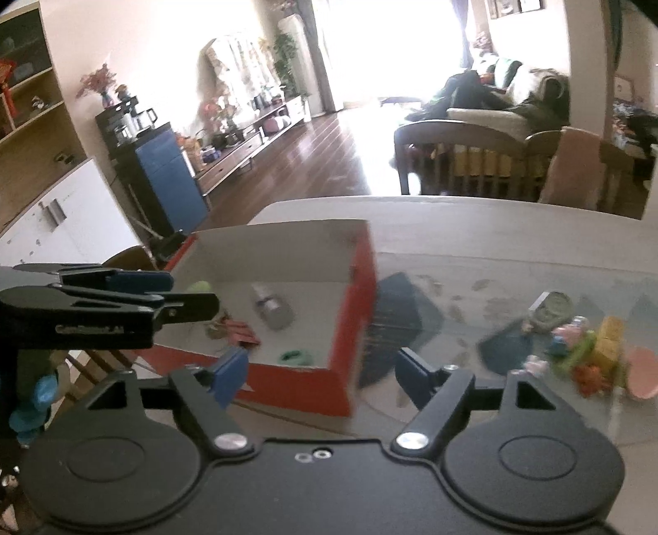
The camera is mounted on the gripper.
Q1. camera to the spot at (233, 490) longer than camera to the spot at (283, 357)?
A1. No

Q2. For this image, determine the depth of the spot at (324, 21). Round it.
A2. ~3.6 meters

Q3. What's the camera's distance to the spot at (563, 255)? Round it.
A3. ~0.4 meters

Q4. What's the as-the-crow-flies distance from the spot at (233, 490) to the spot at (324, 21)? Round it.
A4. ~5.2 meters

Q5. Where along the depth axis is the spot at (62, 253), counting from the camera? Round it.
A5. ~1.3 meters

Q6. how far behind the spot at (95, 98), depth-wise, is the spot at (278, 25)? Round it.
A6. ~2.0 meters

